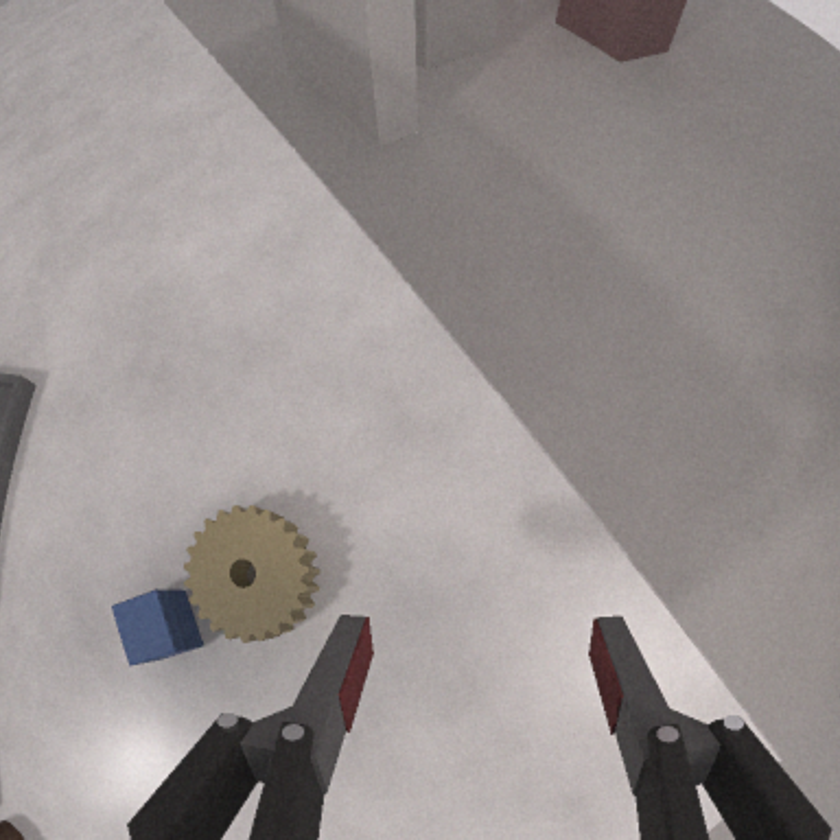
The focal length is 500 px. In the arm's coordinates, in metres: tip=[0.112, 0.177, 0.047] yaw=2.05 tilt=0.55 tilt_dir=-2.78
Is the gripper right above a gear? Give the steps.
Gear: pixel (228, 574)
Going straight down, the gripper lands at: (468, 619)
Gap right in the picture ≈ -0.104 m
Gap up in the picture ≈ 0.014 m
Picture right, in the arm's axes = (cos(yaw), sin(yaw)) = (cos(2.05), sin(2.05)) = (-0.461, 0.887)
Picture up, in the arm's axes = (-sin(yaw), cos(yaw)) = (-0.887, -0.461)
Move = gap right · picture right + gap up · picture up = -0.104 · (-0.461, 0.887) + 0.014 · (-0.887, -0.461) = (0.036, -0.099) m
Target = tip + move = (0.112, 0.177) + (0.036, -0.099) = (0.148, 0.078) m
Distance to move = √(0.036² + (-0.099)²) = 0.105 m
Lined up (within 0.02 m)? 0.105 ≥ 0.02, so no
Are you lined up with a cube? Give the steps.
Cube: pixel (156, 626)
Going straight down, the gripper lands at: (468, 619)
Gap right in the picture ≈ -0.135 m
Gap up in the picture ≈ -0.013 m
Picture right, in the arm's axes = (cos(yaw), sin(yaw)) = (cos(2.05), sin(2.05)) = (-0.461, 0.887)
Picture up, in the arm's axes = (-sin(yaw), cos(yaw)) = (-0.887, -0.461)
Move = gap right · picture right + gap up · picture up = -0.135 · (-0.461, 0.887) + (-0.013) · (-0.887, -0.461) = (0.074, -0.114) m
Target = tip + move = (0.112, 0.177) + (0.074, -0.114) = (0.186, 0.063) m
Distance to move = √(0.074² + (-0.114)²) = 0.136 m
Lined up (within 0.02 m)? 0.136 ≥ 0.02, so no
